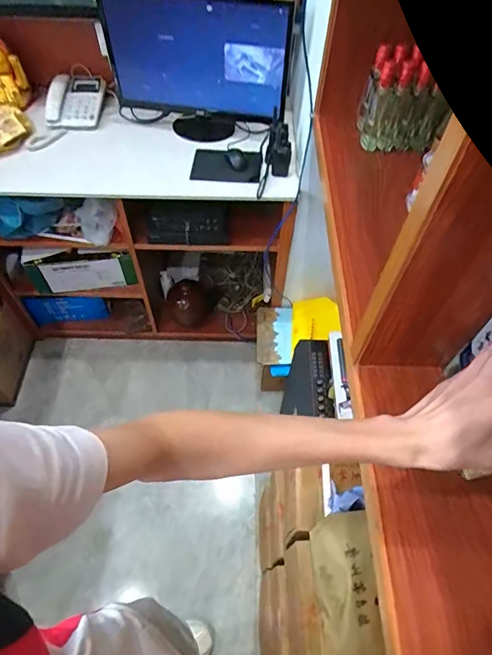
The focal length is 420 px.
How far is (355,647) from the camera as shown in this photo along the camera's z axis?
639mm

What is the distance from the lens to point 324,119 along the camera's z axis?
955 millimetres

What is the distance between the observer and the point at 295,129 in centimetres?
126.3

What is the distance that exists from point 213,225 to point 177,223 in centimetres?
11.0

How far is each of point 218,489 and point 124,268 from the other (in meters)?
0.832

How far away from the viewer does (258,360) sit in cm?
152.1

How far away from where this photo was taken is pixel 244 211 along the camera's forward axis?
126.4 centimetres

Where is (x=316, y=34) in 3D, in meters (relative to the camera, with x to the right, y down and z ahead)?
(0.186, -0.768, 1.123)

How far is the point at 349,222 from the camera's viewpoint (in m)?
0.783

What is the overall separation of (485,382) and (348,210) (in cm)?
48.1

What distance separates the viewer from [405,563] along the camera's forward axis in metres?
0.474

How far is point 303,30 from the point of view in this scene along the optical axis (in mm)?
1102

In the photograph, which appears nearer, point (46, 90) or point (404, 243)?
point (404, 243)

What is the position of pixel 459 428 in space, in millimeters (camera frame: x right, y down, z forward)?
(201, 94, 400)

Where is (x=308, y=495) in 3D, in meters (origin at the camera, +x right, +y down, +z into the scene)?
(0.121, 0.323, 0.816)

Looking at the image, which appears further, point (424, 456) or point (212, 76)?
point (212, 76)

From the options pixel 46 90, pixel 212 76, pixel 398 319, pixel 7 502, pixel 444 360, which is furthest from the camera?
pixel 46 90

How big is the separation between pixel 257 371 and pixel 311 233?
65.2 centimetres

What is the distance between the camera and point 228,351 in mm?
1784

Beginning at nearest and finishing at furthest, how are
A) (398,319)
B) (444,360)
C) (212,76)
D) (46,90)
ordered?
(398,319)
(444,360)
(212,76)
(46,90)

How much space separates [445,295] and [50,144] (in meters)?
1.238

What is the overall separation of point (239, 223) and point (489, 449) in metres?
1.032

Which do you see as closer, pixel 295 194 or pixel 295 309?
pixel 295 194
